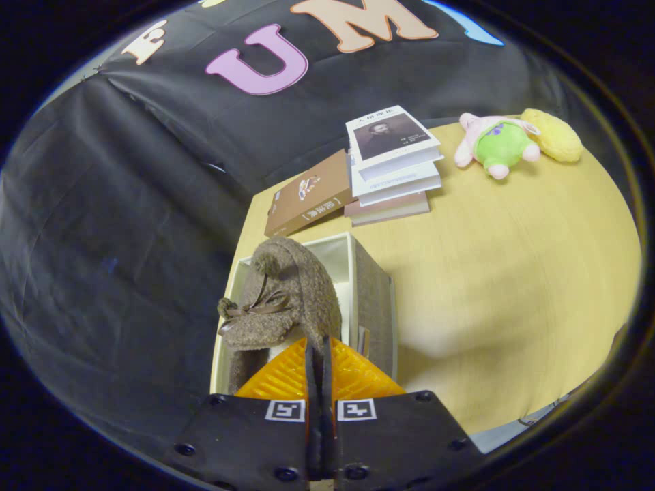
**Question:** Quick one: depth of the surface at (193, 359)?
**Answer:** Roughly 578 mm from the viewpoint.

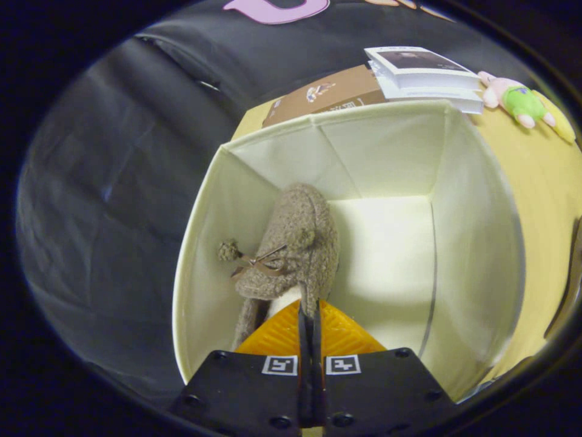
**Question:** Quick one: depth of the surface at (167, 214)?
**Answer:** Roughly 556 mm from the viewpoint.

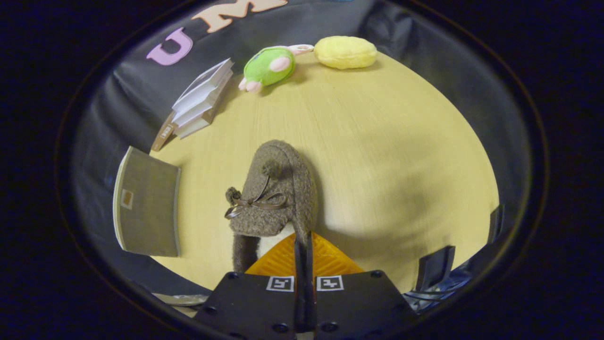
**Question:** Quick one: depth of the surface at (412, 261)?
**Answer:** Roughly 145 mm from the viewpoint.

